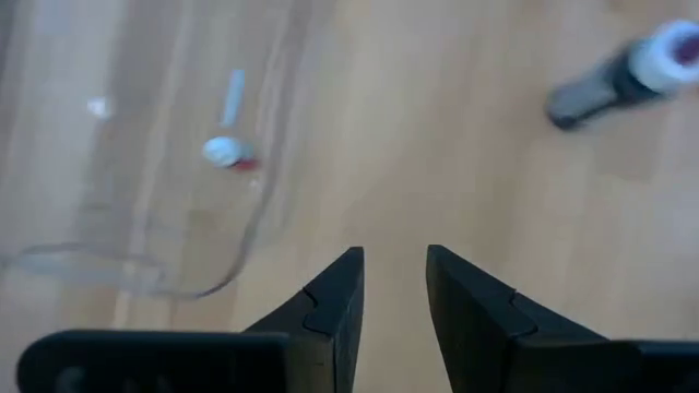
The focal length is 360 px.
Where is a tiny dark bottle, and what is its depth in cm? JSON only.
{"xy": [653, 66], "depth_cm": 16.8}
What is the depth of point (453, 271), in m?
0.085
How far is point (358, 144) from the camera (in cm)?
27.9
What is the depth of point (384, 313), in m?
0.271
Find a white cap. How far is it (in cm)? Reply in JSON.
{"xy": [224, 149], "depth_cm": 23.7}
